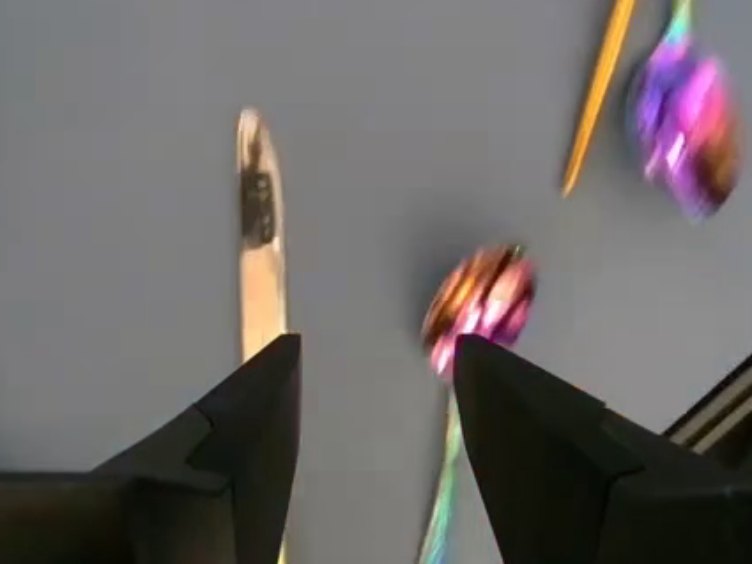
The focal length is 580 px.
Report the horizontal and vertical correction that brings the gripper in line with the knife at [257, 163]. left 35 millimeters, then up 16 millimeters
How far should the end effector advance along its axis to be level with the knife at [257, 163]? roughly 113 millimeters
